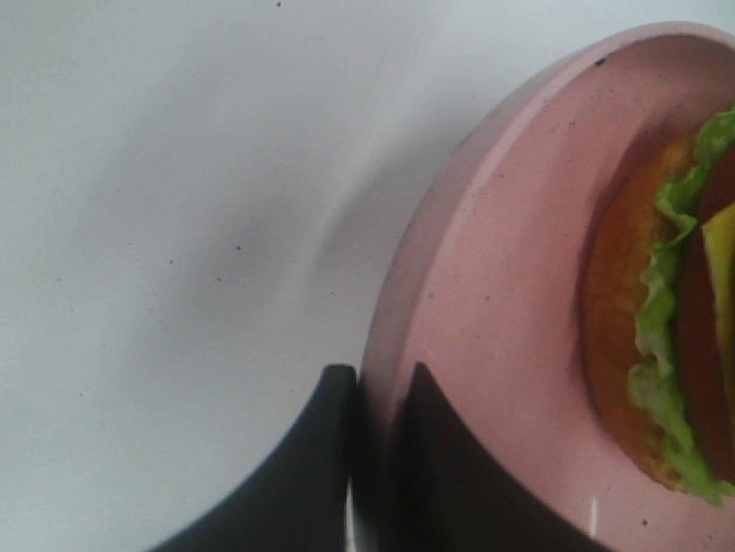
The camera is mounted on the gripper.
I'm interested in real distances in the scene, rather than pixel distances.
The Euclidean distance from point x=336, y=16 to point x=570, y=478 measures 15.7 cm.
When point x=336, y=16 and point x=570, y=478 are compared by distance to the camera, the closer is point x=570, y=478.
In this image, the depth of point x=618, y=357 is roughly 13.9 cm.
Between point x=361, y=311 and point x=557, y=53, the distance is 14.3 cm.
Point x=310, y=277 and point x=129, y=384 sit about 6.4 cm from each other.
